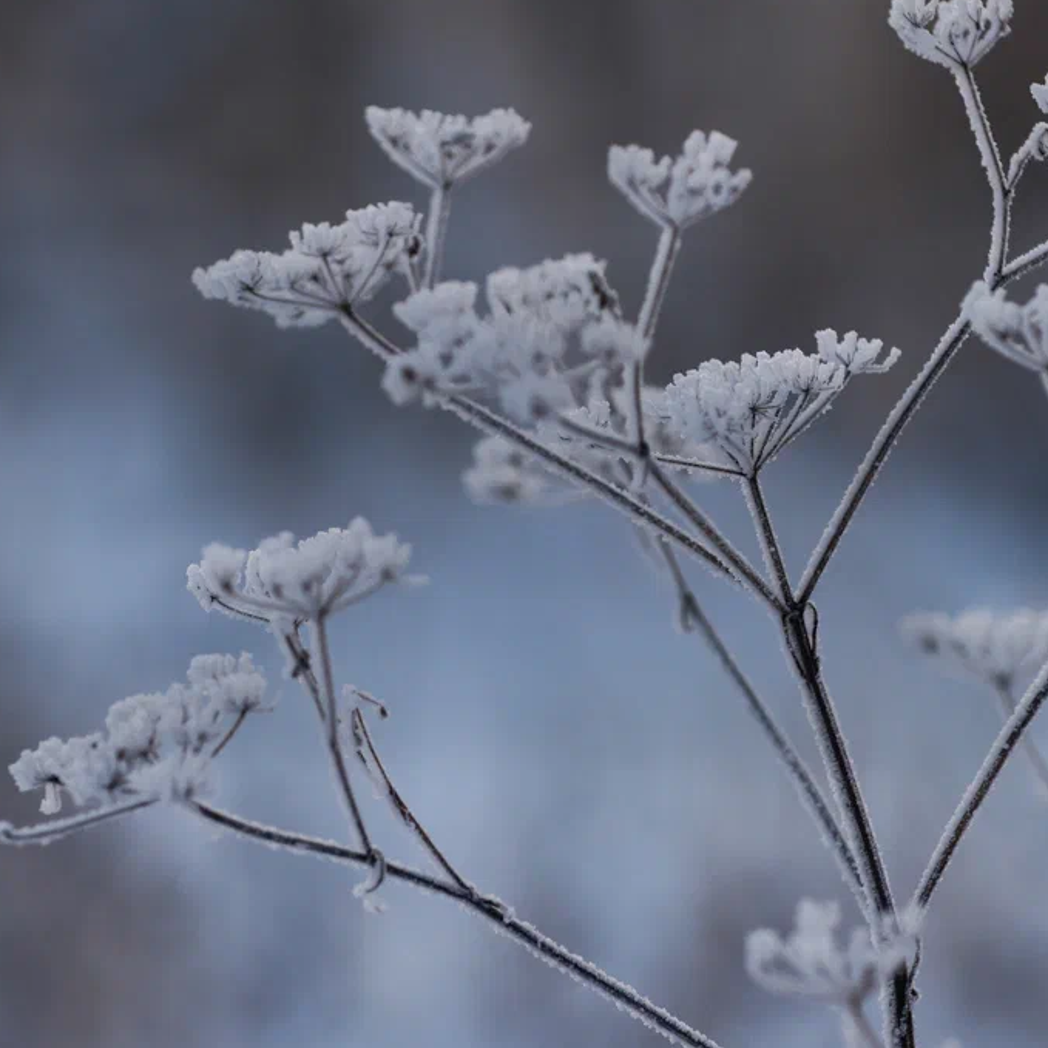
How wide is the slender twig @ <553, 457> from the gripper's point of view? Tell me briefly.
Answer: Close to 3 millimeters.
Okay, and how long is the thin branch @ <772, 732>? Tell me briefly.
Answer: 74 millimeters end to end.
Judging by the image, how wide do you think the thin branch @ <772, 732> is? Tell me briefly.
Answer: About 2 millimeters, judging by the image.
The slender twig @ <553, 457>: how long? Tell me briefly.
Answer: It's 81 millimeters long.
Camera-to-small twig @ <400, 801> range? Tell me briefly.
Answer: Its depth is about 278 millimeters.
